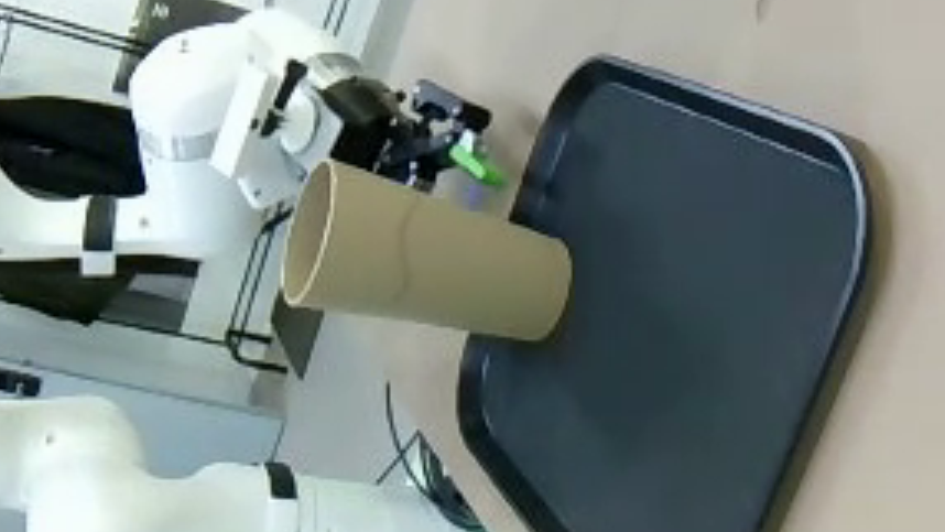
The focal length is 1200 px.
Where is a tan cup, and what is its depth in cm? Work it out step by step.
Position in the image: (384, 249)
Opposite edges: (291, 230), (569, 273)
Size in pixels = √((569 - 291)² + (273 - 230)²) = 281 px
Actual size ≈ 16.7 cm
Depth = focal length × actual size / size in pixels = 1200 × 16.7 / 281 = 71.3 cm
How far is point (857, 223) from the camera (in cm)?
47.9
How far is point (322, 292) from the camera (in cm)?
65.4
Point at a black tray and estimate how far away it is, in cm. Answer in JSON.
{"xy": [642, 437], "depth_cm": 61.2}
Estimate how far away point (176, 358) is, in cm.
441.7
